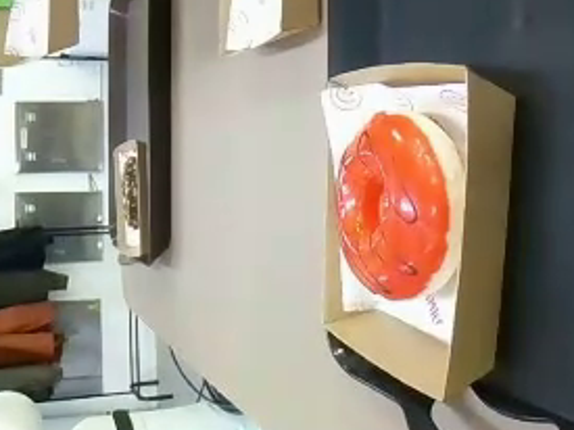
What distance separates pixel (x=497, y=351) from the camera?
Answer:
33.8 cm
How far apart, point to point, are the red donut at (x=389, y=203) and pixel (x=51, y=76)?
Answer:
419.3 cm
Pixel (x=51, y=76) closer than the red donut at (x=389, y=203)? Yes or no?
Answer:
no
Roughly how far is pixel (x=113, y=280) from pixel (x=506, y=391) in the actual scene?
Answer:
423.9 cm
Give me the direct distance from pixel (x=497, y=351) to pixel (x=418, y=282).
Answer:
4.9 cm
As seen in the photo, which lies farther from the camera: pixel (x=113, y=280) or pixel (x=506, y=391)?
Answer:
pixel (x=113, y=280)
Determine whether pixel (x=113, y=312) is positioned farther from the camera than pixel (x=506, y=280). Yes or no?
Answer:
yes
